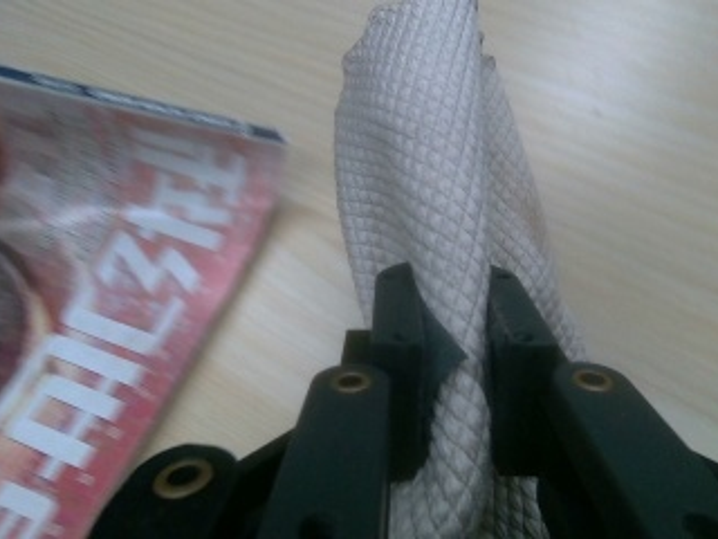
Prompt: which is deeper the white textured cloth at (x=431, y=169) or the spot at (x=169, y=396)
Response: the spot at (x=169, y=396)

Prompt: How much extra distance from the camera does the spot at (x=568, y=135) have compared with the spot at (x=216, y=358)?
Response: 1.3 in

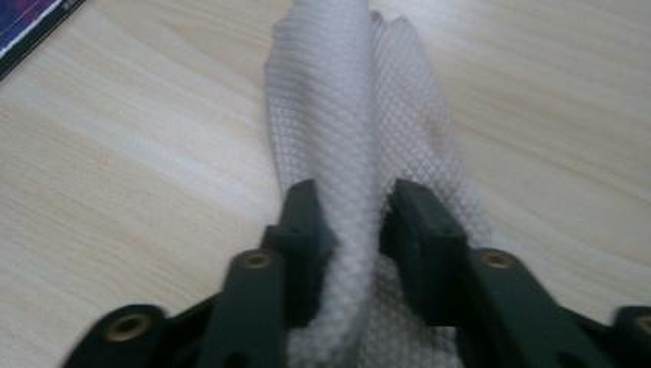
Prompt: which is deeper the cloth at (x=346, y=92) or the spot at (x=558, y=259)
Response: the spot at (x=558, y=259)

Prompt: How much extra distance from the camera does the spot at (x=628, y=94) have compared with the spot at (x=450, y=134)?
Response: 1.0 in

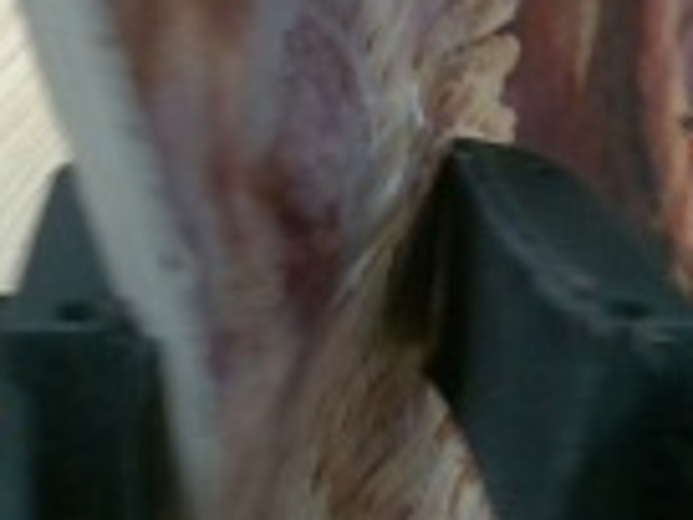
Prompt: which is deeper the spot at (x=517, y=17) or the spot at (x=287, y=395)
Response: the spot at (x=517, y=17)

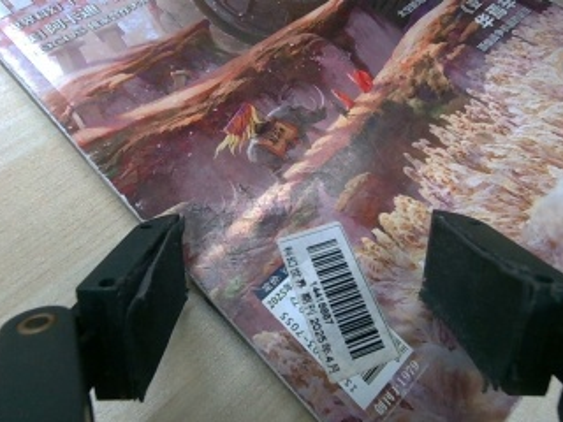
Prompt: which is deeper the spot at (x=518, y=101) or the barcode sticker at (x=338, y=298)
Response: the spot at (x=518, y=101)

